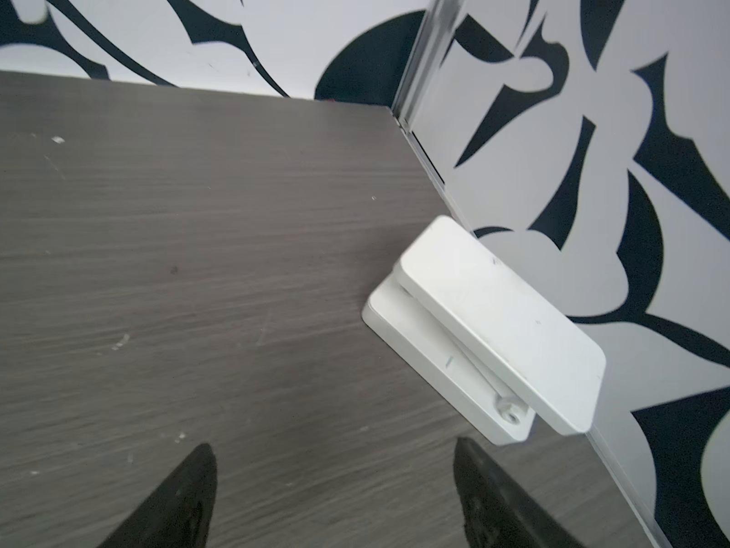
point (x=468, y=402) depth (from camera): 23 centimeters
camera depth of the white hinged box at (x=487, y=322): 20 centimeters
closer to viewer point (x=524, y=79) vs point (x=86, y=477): Point (x=86, y=477)
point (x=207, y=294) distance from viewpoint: 23 centimeters
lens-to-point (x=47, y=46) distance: 32 centimeters
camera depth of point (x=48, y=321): 18 centimeters
